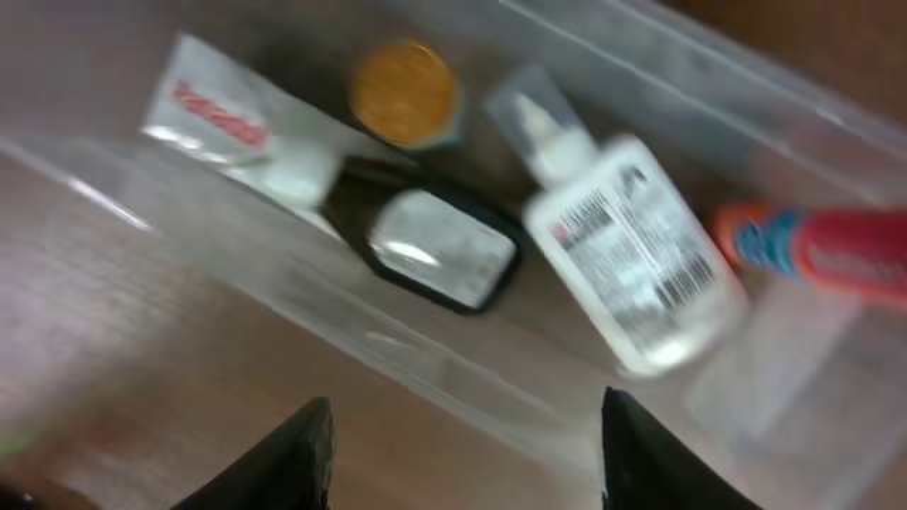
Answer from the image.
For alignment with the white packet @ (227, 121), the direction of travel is left.
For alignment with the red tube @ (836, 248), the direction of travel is right.
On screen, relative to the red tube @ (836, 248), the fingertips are lower.
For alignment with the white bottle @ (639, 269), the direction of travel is right.
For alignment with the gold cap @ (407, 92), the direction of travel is left.
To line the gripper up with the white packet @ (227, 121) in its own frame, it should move 0.103 m to the left and 0.039 m up.
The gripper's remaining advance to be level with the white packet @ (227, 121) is 0.145 m.
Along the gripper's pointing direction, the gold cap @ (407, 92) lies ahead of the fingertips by 0.118 m.
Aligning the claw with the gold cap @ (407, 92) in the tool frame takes 0.017 m to the left and 0.054 m up.
